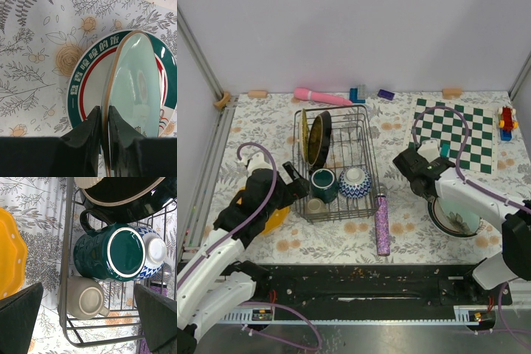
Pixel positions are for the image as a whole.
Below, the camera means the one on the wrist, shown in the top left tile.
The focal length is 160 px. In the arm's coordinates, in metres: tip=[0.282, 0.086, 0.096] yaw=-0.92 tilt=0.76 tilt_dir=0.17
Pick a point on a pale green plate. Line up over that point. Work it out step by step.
Pale green plate: at (135, 84)
Going straight down, the gripper lands at: (83, 94)
Error right in the image ~ 0.052 m
Error up in the image ~ 0.016 m
Image right, in the arm's axes = (cos(yaw), sin(yaw)) = (cos(-0.92), sin(-0.92)) = (0.606, -0.796)
Image up, in the arm's axes = (-sin(yaw), cos(yaw)) = (0.796, 0.606)
Move = error right * image right + error up * image up = 0.052 * (0.606, -0.796) + 0.016 * (0.796, 0.606) = (0.044, -0.032) m
New position = tip + move = (0.282, 0.086) + (0.044, -0.032) = (0.326, 0.054) m
Length of the move = sqrt(0.044**2 + (-0.032)**2) = 0.054 m
Lined up before the move (within 0.02 m)? 0.054 >= 0.02, so no
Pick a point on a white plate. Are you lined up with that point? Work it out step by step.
White plate: at (95, 77)
Going straight down, the gripper lands at: (83, 94)
Error right in the image ~ 0.016 m
Error up in the image ~ 0.021 m
Image right, in the arm's axes = (cos(yaw), sin(yaw)) = (cos(-0.92), sin(-0.92)) = (0.606, -0.796)
Image up, in the arm's axes = (-sin(yaw), cos(yaw)) = (0.796, 0.606)
Move = error right * image right + error up * image up = 0.016 * (0.606, -0.796) + 0.021 * (0.796, 0.606) = (0.026, 0.000) m
New position = tip + move = (0.282, 0.086) + (0.026, 0.000) = (0.308, 0.086) m
Length of the move = sqrt(0.026**2 + 0.000**2) = 0.026 m
Lined up (within 0.02 m)? 0.026 >= 0.02, so no
